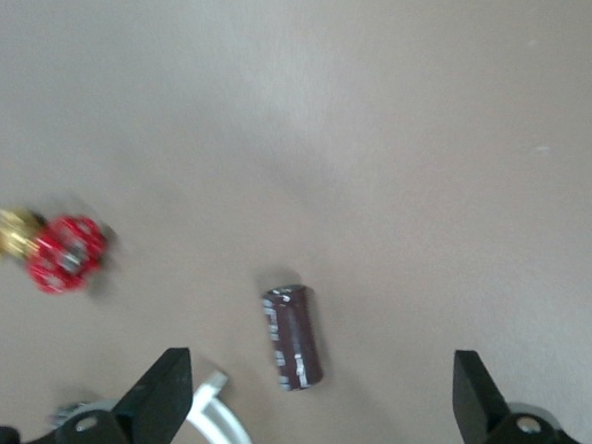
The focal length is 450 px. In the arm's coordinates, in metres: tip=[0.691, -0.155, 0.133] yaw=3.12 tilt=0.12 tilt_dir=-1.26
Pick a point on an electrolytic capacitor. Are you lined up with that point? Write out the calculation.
Electrolytic capacitor: at (291, 336)
Spot straight below the gripper: (343, 302)
Error right in the image ≈ -0.031 m
Error up in the image ≈ -0.016 m
Image right, in the arm's axes = (cos(yaw), sin(yaw)) = (cos(3.12), sin(3.12)) = (-1.000, 0.022)
Image up, in the arm's axes = (-sin(yaw), cos(yaw)) = (-0.022, -1.000)
Move = error right × image right + error up × image up = -0.031 × (-1.000, 0.022) + (-0.016) × (-0.022, -1.000) = (0.031, 0.015) m
Goal = tip + move = (0.691, -0.155) + (0.031, 0.015) = (0.722, -0.140) m
Distance to move = √(0.031² + 0.015²) = 0.034 m
Lined up (within 0.02 m)? 0.034 ≥ 0.02, so no
